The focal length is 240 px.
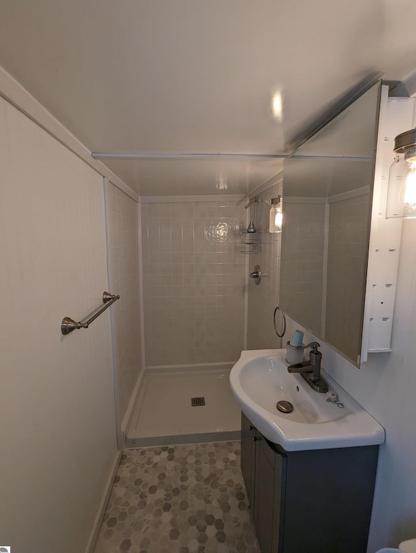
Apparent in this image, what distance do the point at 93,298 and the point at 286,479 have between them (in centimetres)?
118

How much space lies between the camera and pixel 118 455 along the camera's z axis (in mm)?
1735

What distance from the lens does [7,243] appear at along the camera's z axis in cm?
69

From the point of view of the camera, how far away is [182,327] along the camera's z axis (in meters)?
2.76

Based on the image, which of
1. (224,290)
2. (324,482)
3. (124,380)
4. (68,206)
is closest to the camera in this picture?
(324,482)

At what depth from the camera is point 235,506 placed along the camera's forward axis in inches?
55.6

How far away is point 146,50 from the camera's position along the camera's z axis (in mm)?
555

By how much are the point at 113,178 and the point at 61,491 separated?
1.67 metres

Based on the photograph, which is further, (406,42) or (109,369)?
(109,369)

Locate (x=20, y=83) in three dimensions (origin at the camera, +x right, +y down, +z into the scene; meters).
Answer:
(-0.55, -0.57, 0.70)

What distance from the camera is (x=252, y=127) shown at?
952 mm

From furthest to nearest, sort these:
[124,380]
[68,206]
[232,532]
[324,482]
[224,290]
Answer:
[224,290], [124,380], [232,532], [68,206], [324,482]

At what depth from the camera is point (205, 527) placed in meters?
1.32

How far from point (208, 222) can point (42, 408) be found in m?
2.12

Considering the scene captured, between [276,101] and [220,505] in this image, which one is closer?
[276,101]

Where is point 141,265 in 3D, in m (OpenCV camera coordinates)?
(-0.73, -0.12, 2.64)

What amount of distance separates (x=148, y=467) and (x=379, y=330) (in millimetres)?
1749

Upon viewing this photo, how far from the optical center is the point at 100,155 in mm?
1271

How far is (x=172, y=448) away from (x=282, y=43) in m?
2.29

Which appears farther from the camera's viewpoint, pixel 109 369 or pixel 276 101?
pixel 109 369

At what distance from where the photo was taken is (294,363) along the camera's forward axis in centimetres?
127

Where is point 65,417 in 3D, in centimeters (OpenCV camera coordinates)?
(-58, 57, 100)

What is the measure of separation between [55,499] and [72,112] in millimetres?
1427
